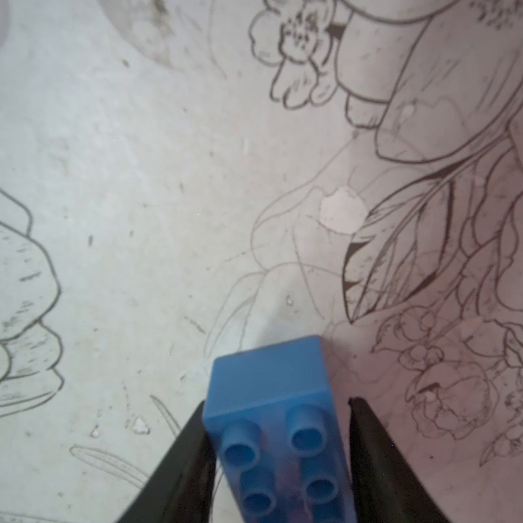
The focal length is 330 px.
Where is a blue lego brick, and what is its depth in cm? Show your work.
Position in the image: (269, 410)
Edge pixels: (218, 457), (339, 431)
Apparent span = √((339 − 218)² + (457 − 431)²) = 124 px
True span ≈ 3.0 cm
Distance = focal length × true span ÷ apparent span = 330 × 3.0 ÷ 124 = 8.0 cm
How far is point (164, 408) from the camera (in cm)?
10.0
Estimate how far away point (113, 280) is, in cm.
8.5
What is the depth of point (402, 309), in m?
0.092
